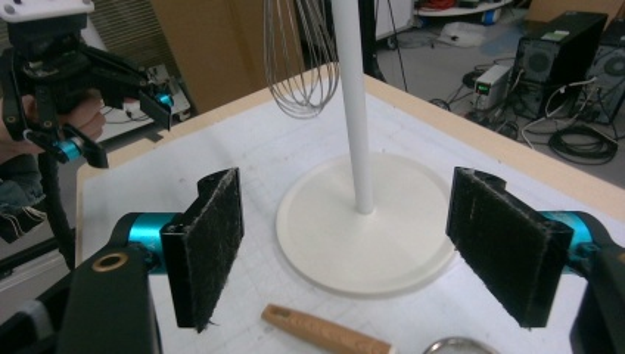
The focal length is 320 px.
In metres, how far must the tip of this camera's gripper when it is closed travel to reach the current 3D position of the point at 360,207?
0.25

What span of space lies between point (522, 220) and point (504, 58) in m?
2.41

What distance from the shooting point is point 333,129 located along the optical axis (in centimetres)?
52.2

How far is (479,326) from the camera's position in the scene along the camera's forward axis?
0.26m

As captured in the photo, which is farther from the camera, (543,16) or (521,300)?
(543,16)

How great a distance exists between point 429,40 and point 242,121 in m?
2.29

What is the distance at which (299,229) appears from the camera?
359mm

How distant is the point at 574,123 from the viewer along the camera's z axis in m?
1.40

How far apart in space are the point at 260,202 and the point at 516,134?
1.42 meters

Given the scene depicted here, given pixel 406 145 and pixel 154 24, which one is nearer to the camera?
pixel 406 145

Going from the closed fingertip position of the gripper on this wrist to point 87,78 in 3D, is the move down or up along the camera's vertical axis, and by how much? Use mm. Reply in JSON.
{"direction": "up", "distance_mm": 99}

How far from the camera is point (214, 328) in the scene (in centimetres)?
29.9

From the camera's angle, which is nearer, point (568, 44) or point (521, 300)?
point (521, 300)

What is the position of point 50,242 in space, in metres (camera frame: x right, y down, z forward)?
(-1.093, 0.275, 1.328)

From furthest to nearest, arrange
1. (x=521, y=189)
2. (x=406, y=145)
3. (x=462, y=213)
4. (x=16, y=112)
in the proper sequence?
(x=406, y=145) → (x=521, y=189) → (x=16, y=112) → (x=462, y=213)

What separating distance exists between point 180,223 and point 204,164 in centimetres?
46.2

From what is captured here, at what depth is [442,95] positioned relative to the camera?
5.962 ft

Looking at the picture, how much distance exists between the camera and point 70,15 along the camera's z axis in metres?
0.26

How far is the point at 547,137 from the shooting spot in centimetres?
138.4

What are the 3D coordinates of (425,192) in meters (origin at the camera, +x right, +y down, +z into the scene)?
(0.129, 0.018, 0.365)

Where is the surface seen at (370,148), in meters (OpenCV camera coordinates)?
(0.085, -0.042, 0.465)

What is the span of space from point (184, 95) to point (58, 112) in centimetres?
195.0

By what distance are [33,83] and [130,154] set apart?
35.4 cm

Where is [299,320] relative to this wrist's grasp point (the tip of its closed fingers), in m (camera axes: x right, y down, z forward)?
(-0.019, 0.114, 0.159)

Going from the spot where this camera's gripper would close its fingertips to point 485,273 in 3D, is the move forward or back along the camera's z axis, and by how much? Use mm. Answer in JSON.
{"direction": "back", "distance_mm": 27}

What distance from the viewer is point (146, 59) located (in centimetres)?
224.6

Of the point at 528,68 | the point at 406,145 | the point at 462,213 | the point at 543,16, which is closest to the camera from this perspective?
the point at 462,213
